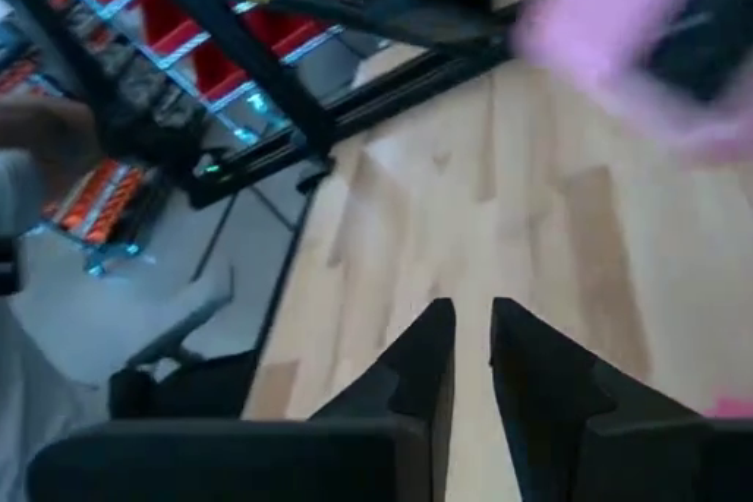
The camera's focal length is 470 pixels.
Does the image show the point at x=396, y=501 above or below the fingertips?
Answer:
Below
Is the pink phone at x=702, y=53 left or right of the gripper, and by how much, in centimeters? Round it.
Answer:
Right 5 cm
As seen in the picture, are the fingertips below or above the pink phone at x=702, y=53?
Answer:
Below
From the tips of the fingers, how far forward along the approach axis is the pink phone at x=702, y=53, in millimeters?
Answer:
14 mm
